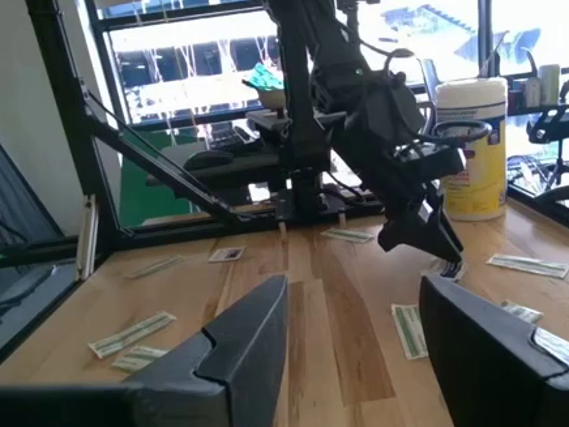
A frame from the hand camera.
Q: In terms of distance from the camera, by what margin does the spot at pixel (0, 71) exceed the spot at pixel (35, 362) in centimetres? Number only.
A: 259.5
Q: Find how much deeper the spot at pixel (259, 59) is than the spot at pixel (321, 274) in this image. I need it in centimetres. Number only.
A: 283.1
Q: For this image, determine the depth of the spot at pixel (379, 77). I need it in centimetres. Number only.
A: 41.7
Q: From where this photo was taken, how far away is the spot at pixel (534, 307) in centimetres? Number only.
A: 40.8
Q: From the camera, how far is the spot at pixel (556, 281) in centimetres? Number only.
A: 44.7
